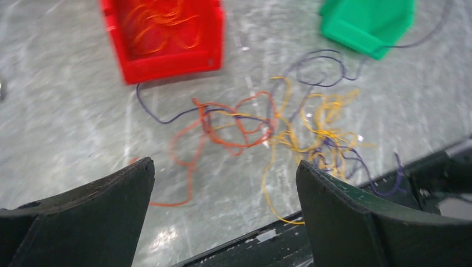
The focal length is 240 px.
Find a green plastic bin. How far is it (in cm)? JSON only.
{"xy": [366, 24], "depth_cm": 43.6}
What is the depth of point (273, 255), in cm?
33.6
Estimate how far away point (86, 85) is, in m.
0.285
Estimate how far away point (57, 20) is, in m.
0.282
